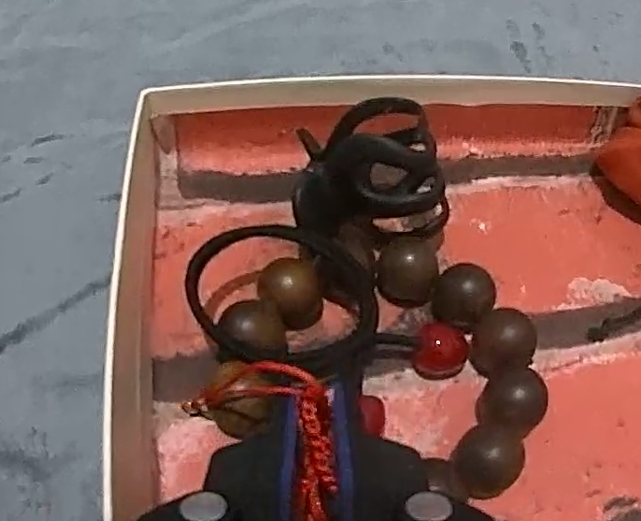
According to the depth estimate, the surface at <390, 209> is 18 cm from the camera.
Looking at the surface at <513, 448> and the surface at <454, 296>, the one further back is the surface at <454, 296>.
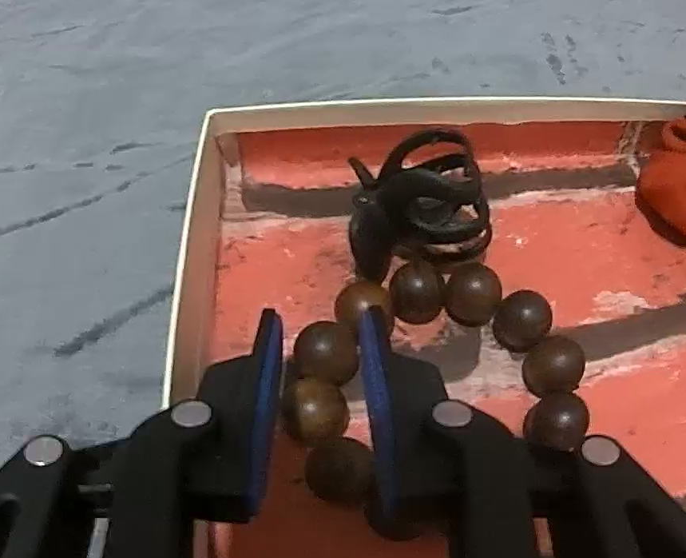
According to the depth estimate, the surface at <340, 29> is 29 cm from the camera.
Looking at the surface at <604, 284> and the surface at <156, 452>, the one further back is the surface at <604, 284>.
